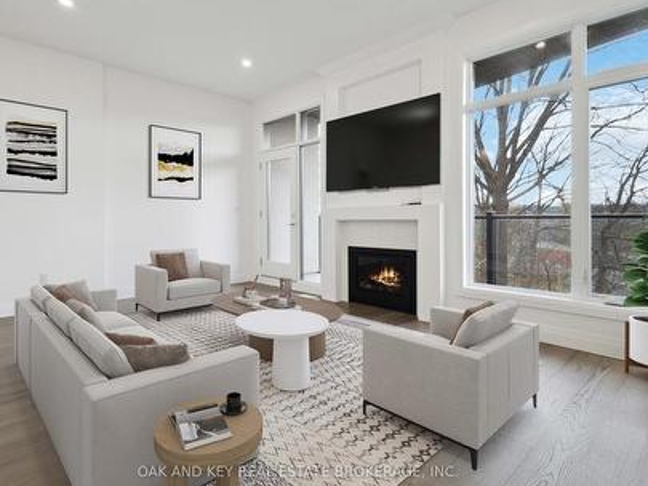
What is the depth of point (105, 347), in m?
1.570
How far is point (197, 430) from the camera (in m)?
1.346
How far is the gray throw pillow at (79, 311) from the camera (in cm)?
224.2
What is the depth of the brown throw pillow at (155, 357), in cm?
162.8
